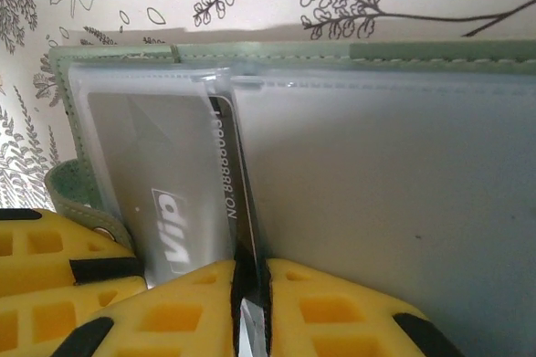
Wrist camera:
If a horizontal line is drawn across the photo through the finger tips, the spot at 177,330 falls below it.
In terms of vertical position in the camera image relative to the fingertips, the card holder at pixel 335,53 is further up.
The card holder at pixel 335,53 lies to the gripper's right.
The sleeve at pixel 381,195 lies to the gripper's right.
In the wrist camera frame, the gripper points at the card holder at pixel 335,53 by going up.
